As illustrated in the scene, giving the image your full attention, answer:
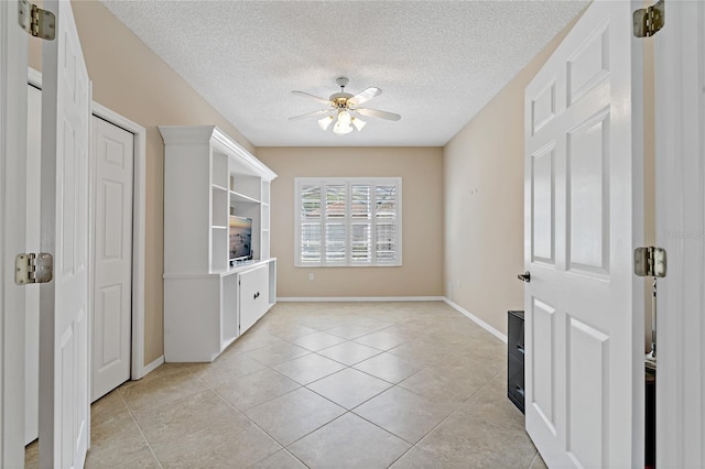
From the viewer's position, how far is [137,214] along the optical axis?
2697 millimetres

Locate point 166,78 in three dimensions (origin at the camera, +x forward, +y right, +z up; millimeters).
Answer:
(3127, -1738, 1460)

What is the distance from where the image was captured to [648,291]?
1.70m

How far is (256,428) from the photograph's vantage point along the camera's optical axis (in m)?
1.96

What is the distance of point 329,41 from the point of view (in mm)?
2717

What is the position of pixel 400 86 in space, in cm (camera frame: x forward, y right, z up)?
(355, 51, 158)

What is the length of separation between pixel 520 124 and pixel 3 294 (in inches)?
146

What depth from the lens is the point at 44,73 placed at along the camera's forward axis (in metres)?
0.96

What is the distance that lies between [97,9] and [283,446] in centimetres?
307

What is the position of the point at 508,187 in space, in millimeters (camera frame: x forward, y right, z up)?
(3539, 1652, 496)

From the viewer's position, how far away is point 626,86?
3.34 feet

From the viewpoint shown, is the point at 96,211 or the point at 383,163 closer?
the point at 96,211

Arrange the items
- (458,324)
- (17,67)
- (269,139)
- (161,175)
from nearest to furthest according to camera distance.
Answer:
(17,67) → (161,175) → (458,324) → (269,139)

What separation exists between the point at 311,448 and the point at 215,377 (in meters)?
1.28

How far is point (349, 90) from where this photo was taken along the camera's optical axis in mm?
3658

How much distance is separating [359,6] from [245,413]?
2831 millimetres

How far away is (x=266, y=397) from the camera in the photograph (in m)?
2.34

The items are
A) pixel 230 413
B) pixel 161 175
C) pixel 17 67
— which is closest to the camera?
pixel 17 67

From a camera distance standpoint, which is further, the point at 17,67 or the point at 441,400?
the point at 441,400

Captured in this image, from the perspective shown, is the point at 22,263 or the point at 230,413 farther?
the point at 230,413

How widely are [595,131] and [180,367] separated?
3.30 metres

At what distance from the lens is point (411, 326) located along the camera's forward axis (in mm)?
4250

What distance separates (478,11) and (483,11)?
3cm
